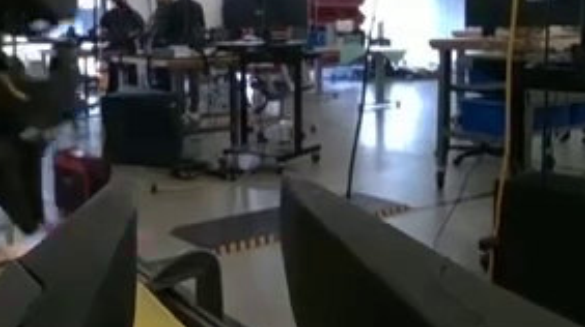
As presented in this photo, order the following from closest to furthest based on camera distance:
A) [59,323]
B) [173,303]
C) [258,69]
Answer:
[59,323]
[173,303]
[258,69]

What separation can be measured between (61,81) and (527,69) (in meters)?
2.683

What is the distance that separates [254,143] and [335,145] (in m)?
0.604

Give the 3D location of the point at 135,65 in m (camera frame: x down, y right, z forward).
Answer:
(-0.775, -1.234, 5.169)

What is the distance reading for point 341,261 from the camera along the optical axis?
0.284ft

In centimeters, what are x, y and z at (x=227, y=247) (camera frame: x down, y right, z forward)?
(42.2, -34.2, 348.2)

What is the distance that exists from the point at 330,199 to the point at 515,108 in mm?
3089

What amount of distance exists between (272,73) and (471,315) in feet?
17.875

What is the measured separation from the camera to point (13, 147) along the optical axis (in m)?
0.501

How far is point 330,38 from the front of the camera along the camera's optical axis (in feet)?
17.124

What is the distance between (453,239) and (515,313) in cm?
363.5

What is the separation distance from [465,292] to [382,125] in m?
5.768

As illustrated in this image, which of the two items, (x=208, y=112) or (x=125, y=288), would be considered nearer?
(x=125, y=288)

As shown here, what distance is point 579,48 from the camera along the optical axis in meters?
2.779

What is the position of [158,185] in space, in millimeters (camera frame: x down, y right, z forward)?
(150, -908, 4521)

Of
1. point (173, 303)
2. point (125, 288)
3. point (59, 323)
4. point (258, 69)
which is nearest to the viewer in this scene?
point (59, 323)

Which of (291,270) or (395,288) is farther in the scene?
(291,270)

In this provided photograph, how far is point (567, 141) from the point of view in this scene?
4468mm

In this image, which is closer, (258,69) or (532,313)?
(532,313)

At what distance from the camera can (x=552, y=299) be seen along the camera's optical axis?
8.131 ft

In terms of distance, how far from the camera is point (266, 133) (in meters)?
5.413

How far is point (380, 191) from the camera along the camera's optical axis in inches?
170.36

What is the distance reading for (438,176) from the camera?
14.584ft
